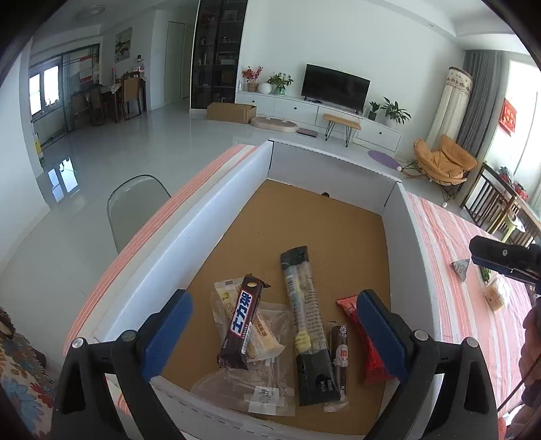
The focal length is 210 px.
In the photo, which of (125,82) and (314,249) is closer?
(314,249)

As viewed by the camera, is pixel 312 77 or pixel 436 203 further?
pixel 312 77

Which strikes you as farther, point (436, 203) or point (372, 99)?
point (372, 99)

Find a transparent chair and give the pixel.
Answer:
(135, 206)

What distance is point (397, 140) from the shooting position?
224.3cm

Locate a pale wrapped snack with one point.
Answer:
[494, 298]

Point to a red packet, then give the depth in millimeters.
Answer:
[369,355], 200 millimeters

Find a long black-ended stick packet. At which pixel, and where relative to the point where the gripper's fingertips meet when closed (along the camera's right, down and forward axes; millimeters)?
[304,318], offset (34, 57, 76)

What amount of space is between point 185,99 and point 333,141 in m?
3.412

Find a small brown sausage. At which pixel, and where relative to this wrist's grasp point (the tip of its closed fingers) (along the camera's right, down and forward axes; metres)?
(340, 352), offset (0.075, 0.100, 0.066)

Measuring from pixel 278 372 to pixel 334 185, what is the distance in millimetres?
379

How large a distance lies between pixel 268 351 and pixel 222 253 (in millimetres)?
163

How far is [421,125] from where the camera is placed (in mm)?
2071

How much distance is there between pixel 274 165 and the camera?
45.4cm

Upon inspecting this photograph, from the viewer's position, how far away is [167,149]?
179.9 centimetres

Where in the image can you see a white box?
(216, 210)

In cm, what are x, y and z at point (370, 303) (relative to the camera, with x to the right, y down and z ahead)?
(4.9, 3.6, 9.2)

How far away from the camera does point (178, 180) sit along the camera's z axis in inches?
56.44

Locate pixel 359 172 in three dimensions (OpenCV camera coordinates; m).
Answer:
(0.180, -0.126, 0.398)

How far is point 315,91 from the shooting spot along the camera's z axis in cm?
230.6

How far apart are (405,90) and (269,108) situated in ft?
6.388

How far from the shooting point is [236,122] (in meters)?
2.465

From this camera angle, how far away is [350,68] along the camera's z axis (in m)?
1.964
